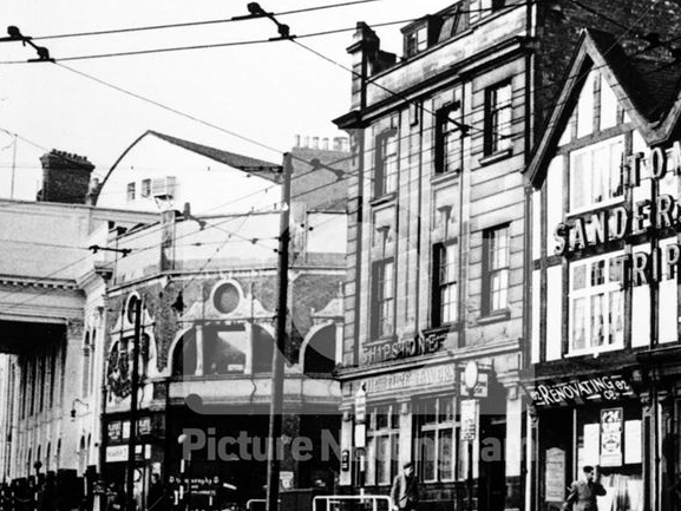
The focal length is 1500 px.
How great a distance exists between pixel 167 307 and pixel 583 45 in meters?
27.9

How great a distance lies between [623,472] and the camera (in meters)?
28.6

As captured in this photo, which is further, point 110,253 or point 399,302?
point 110,253

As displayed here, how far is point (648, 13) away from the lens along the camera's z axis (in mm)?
33687

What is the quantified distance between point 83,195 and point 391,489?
151 ft

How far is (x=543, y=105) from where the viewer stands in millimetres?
32653

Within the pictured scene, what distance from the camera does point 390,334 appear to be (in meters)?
37.6

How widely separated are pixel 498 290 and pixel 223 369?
21.9 metres

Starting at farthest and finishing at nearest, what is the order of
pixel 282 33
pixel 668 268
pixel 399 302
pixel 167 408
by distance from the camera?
pixel 167 408
pixel 399 302
pixel 668 268
pixel 282 33

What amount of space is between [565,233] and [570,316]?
1728 mm

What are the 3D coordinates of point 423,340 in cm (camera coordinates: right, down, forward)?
(197, 203, 3572)

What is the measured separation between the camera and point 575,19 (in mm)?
33233

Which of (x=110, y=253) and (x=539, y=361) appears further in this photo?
(x=110, y=253)

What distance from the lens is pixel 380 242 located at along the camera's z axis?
38.3 meters

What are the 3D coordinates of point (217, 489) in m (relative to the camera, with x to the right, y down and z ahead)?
(-4.02, 7.65, 48.85)

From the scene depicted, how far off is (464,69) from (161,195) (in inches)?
1260

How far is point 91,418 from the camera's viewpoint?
2479 inches

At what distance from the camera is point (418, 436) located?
3602cm

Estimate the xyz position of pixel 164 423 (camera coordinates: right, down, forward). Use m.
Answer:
(-6.46, 6.16, 54.92)

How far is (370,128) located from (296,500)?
13.1m

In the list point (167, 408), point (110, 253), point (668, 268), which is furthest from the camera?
point (110, 253)

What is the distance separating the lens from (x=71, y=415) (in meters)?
66.2
